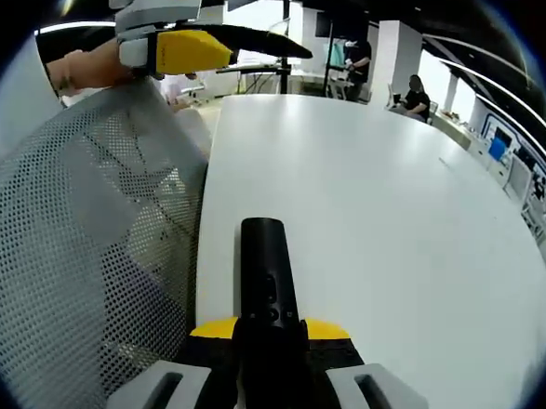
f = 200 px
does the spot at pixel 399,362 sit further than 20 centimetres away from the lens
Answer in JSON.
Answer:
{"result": false}
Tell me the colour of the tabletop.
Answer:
The tabletop is white.
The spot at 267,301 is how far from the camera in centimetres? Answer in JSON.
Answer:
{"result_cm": 10.8}
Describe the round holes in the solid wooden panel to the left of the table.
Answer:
The panel on the left isn't solid wood; it's a grey, see-through mesh full of small holes.
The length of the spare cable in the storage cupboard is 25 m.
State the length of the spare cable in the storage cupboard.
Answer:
The spare cable is 25 m long.
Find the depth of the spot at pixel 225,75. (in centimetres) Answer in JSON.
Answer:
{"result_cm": 309.0}
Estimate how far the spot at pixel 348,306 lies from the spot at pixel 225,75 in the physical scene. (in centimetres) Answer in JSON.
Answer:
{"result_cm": 403.0}
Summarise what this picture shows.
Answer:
A wide-angle view from a gripper with black and yellow parts looks over a mostly bare pale surface beside a perforated mesh, with people and office-like furniture in the background.
